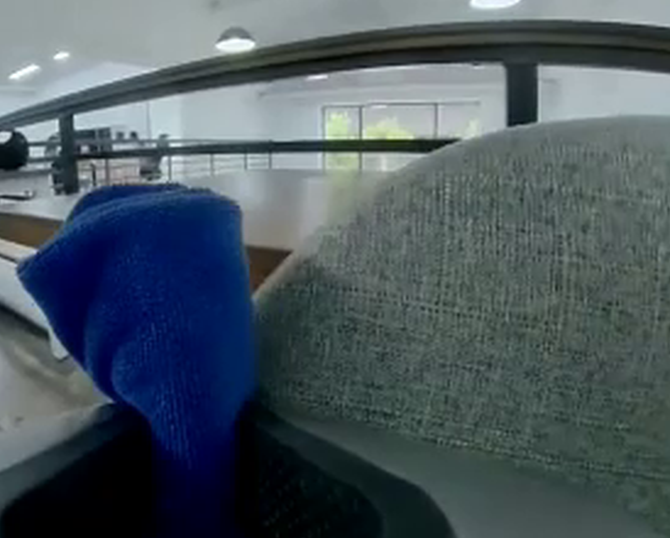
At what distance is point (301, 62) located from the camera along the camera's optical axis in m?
0.752

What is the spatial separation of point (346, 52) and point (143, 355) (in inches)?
31.42

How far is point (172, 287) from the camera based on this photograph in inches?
3.23

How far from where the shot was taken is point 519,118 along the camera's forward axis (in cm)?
69.4

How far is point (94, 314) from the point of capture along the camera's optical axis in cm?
7.9

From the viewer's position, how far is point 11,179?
0.826 meters

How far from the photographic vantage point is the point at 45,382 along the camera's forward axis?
1.022m

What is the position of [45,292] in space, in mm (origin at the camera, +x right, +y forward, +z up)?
(-74, 77, -8)

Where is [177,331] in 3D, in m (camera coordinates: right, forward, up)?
(-0.036, 0.081, -0.016)

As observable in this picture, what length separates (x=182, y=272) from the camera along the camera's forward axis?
0.084 meters

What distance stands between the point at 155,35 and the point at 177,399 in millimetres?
6034

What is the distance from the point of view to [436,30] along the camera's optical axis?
666 mm

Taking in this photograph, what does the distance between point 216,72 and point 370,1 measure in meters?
5.654

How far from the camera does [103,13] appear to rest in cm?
348.3

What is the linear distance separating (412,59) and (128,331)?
2.585 ft

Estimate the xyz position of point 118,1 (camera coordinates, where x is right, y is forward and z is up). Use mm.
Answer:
(-2628, 3577, 3625)
